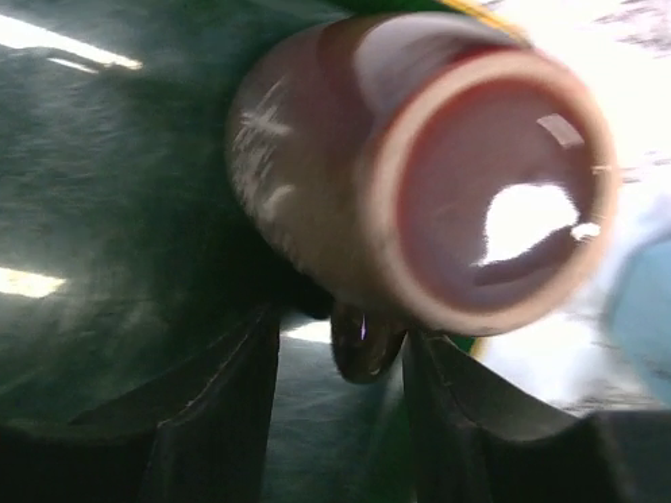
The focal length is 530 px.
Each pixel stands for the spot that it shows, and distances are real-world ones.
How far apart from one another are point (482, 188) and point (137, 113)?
0.317 ft

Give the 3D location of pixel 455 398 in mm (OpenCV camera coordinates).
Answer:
(19, 23, 82)

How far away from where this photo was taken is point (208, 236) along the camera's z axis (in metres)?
0.153

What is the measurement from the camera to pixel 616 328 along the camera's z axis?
19.3 cm

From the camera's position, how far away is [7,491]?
1.61 inches

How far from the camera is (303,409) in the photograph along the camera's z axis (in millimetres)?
175

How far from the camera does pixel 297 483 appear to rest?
0.183 m

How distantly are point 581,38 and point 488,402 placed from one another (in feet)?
0.455

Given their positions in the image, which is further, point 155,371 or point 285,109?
point 155,371

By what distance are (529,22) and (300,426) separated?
0.150 meters

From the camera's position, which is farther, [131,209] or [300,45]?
[131,209]

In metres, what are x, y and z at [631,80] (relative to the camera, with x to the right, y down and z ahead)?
(0.101, -0.059, 0.176)

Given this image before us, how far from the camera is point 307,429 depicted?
178mm

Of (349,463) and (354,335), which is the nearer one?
(354,335)

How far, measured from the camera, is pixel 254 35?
0.465ft

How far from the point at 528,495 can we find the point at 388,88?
0.064 meters

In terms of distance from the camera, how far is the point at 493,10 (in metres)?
0.157
